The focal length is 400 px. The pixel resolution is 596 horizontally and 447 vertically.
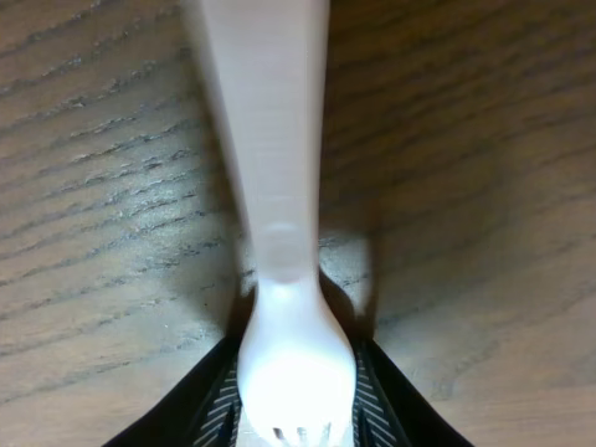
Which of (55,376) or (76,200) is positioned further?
(55,376)

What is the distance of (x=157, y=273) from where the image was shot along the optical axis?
8.4 centimetres

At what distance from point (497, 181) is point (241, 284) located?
5.3cm

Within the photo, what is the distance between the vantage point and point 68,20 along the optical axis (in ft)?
0.20

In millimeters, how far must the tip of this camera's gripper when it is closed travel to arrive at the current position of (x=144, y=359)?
36

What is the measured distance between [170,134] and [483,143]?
54mm

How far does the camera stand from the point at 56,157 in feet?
0.23

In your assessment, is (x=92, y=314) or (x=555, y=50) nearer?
(x=555, y=50)

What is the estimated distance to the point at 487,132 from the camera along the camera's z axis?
6.8 centimetres

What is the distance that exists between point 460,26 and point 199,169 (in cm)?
4.8

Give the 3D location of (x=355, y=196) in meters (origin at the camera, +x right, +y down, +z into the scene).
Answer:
(0.011, -0.005, 0.074)

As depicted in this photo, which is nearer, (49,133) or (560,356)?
(49,133)

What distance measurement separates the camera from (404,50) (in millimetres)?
62

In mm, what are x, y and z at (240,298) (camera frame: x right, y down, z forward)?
(-12, 16, 87)

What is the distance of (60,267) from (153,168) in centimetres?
3.3

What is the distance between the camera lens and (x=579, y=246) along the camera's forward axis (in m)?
0.08

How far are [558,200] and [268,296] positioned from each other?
5.8 cm

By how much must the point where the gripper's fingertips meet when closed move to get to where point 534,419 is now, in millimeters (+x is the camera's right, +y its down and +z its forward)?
(61, 16, 8)

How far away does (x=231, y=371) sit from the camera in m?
0.09

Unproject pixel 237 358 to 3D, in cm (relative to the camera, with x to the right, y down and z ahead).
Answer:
(-1.4, 3.0, 9.1)

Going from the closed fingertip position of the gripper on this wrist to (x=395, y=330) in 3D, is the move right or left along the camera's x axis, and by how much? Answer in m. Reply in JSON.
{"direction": "right", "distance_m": 0.022}

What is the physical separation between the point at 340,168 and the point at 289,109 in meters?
0.01

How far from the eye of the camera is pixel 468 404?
0.330ft

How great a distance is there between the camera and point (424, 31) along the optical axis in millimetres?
61
